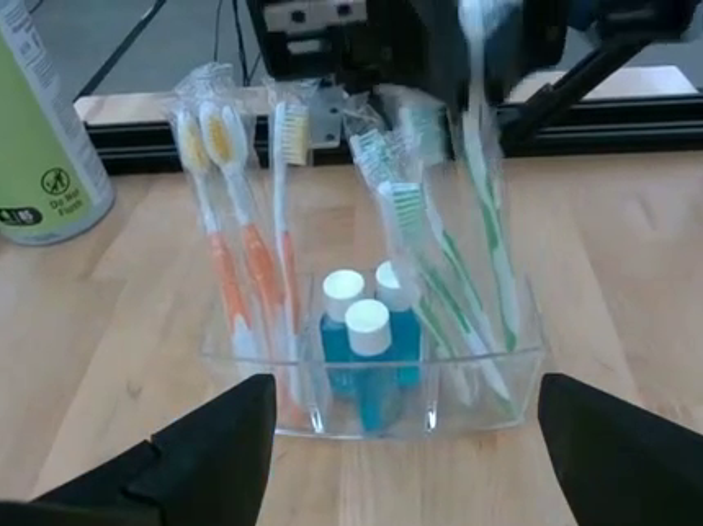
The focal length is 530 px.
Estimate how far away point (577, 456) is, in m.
0.091
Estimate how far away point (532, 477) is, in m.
0.301
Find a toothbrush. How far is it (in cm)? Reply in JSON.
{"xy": [187, 131], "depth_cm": 26.8}
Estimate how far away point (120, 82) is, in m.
2.608
